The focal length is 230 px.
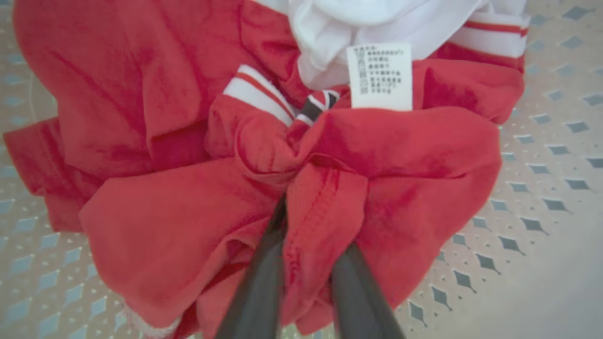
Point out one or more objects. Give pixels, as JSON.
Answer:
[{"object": "label tag", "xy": [379, 76]}]

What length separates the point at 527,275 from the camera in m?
0.079

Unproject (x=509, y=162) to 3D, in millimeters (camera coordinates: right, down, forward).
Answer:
(92, -8, 99)

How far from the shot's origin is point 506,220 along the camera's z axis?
0.091 meters

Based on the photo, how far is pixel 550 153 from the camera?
90 millimetres

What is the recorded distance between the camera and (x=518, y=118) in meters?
0.103

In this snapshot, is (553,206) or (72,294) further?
(72,294)

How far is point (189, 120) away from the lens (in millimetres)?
119

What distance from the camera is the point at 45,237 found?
113 millimetres

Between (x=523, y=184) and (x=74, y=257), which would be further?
(x=74, y=257)

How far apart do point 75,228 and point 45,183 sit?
0.029 metres

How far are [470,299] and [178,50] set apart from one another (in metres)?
0.172

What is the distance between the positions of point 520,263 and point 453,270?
2.2 centimetres

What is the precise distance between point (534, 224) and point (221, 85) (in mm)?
154

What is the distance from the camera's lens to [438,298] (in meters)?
0.093

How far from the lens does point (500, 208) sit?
9.4 centimetres

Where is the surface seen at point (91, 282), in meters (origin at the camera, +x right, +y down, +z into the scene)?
(-0.113, 0.056, 0.117)
